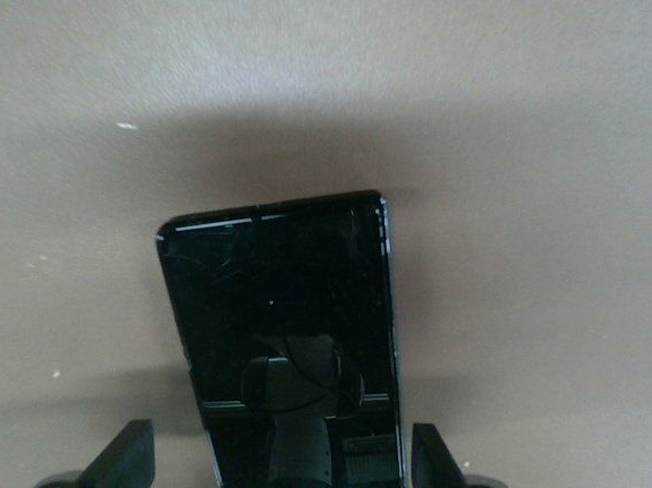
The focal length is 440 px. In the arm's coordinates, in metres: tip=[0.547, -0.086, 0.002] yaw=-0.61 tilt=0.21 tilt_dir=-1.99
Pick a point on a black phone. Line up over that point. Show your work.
Black phone: pixel (289, 341)
Spot straight below the gripper: (286, 433)
Error right in the picture ~ 0.002 m
Error up in the picture ~ 0.043 m
Picture right, in the arm's axes = (cos(yaw), sin(yaw)) = (cos(-0.61), sin(-0.61)) = (0.820, -0.573)
Picture up, in the arm's axes = (-sin(yaw), cos(yaw)) = (0.573, 0.820)
Move = error right * picture right + error up * picture up = 0.002 * (0.820, -0.573) + 0.043 * (0.573, 0.820) = (0.026, 0.034) m
Target = tip + move = (0.547, -0.086) + (0.026, 0.034) = (0.573, -0.052) m
Length of the move = sqrt(0.026**2 + 0.034**2) = 0.043 m
Lined up before moving (within 0.02 m)? 0.043 >= 0.02, so no
